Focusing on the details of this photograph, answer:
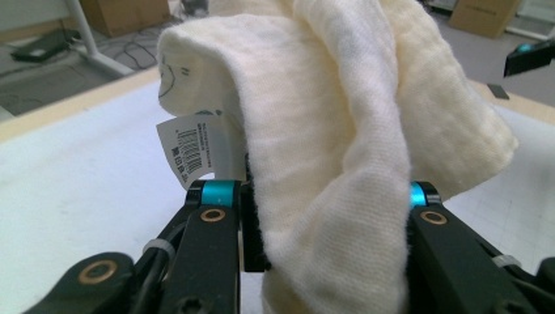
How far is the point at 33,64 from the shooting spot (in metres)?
1.693

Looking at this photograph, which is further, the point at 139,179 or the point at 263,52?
the point at 139,179

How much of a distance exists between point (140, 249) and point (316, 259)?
0.195 m

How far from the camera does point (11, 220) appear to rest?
23.0 centimetres

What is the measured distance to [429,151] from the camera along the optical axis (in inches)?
3.85

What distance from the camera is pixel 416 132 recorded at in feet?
0.321

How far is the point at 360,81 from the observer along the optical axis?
77 millimetres

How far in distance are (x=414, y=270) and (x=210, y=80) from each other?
0.284 ft

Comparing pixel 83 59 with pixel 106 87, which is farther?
pixel 83 59

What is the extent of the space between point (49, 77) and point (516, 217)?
2.094 metres

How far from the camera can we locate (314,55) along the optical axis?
0.091m

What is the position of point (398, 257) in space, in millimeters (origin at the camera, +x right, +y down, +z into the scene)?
(27, 23, 64)

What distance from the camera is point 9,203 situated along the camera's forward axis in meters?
0.242

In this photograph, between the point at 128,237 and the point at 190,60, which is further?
the point at 128,237

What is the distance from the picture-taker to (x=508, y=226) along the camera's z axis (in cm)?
25.4

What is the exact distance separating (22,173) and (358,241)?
0.328 meters

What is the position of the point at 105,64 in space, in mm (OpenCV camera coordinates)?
(-986, -528, 1612)

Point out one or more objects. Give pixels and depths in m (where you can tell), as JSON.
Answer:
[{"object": "white barcode label", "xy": [190, 148]}, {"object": "cloth", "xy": [340, 131], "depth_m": 0.084}]
